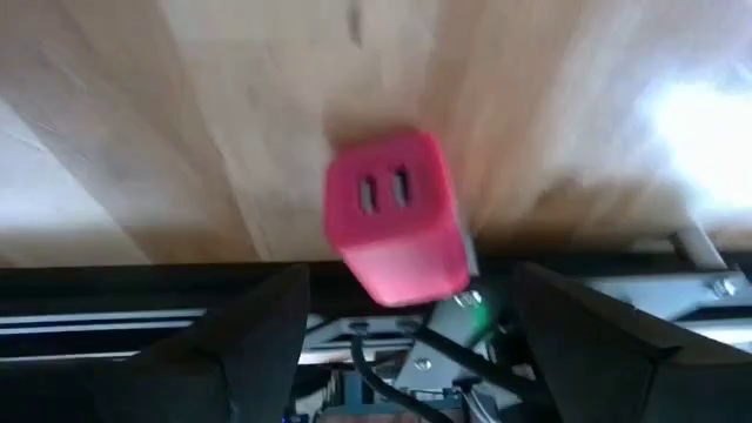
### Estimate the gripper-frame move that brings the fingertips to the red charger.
left 8 mm, then up 19 mm, then back 4 mm

